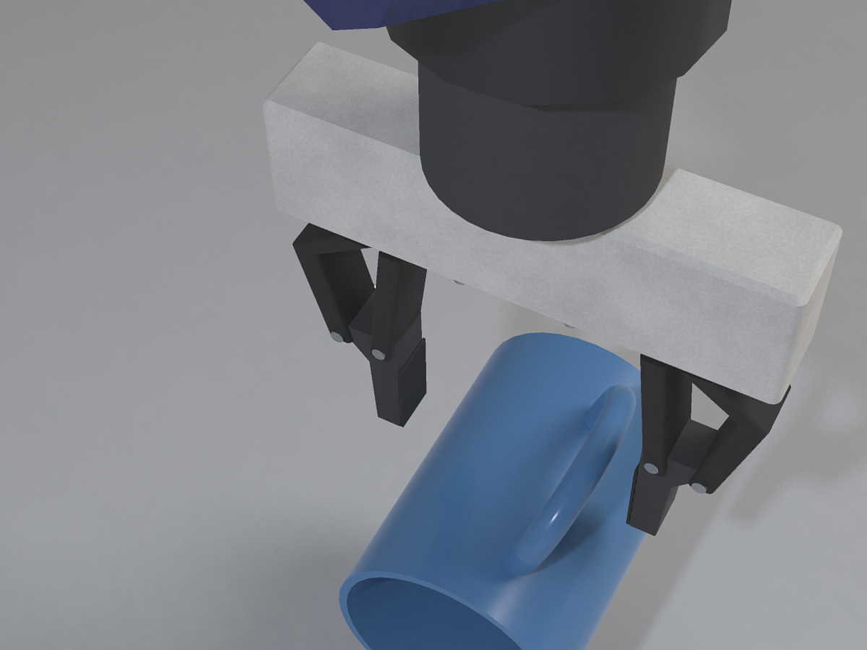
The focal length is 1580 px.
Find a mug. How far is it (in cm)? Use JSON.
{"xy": [496, 505], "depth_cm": 50.6}
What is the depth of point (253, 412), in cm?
72.1
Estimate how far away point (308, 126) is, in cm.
42.4
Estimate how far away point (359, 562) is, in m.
0.517
